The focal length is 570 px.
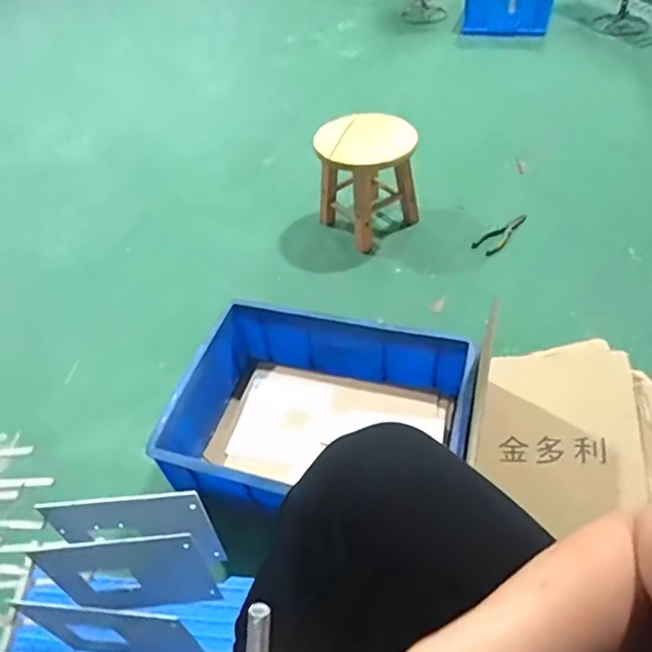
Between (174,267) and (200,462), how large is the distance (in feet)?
4.12

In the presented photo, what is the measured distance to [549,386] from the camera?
1062 millimetres

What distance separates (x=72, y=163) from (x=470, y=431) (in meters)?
1.67

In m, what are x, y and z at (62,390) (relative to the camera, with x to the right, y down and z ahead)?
(-0.930, 0.228, 2.022)

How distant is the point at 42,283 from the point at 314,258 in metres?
1.02

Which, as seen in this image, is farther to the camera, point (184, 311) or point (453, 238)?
point (184, 311)

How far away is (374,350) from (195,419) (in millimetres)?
361

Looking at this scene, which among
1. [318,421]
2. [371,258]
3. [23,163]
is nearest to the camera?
[318,421]

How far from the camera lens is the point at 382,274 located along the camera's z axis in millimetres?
1511

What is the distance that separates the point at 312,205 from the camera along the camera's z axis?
2.06 m

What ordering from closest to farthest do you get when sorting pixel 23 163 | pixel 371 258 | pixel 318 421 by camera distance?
1. pixel 318 421
2. pixel 371 258
3. pixel 23 163

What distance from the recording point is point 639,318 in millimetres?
1350

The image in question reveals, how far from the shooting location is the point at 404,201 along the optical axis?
1.63 metres

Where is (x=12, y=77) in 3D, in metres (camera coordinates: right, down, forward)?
(-1.086, -0.863, 1.990)

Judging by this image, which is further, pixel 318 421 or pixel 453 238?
pixel 453 238

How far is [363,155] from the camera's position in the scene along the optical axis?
1430 millimetres

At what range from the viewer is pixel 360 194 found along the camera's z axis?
1480mm

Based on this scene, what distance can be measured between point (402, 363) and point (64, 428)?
1454 mm

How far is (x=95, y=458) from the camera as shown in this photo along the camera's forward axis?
2.08 meters

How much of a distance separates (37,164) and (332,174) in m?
1.07

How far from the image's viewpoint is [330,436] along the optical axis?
101.5 centimetres

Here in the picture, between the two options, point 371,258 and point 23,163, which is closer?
point 371,258

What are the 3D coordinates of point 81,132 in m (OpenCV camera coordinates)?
(-0.829, -0.657, 1.944)
